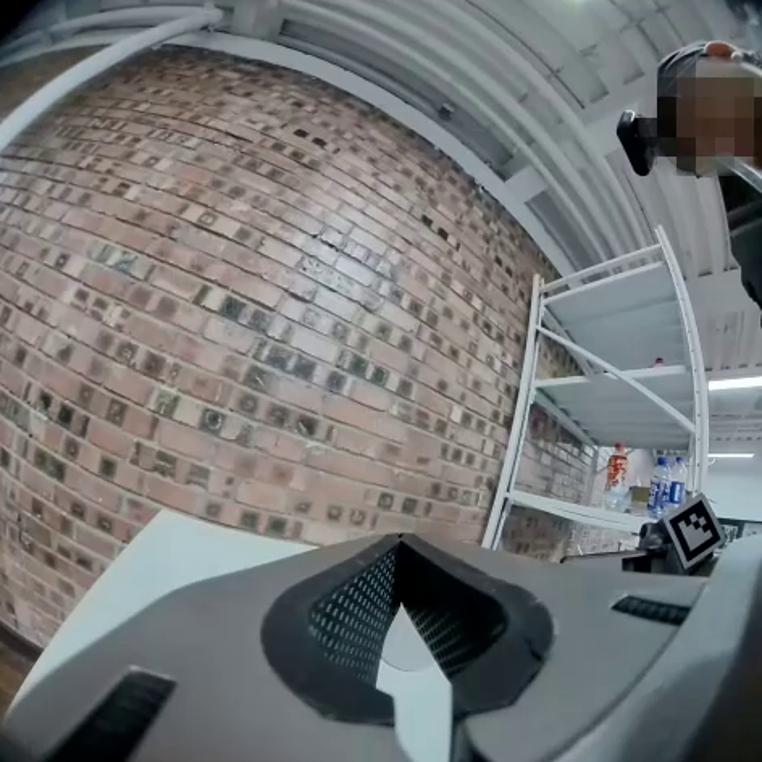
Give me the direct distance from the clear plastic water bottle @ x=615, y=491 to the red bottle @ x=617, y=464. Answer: Approximately 0.085 m
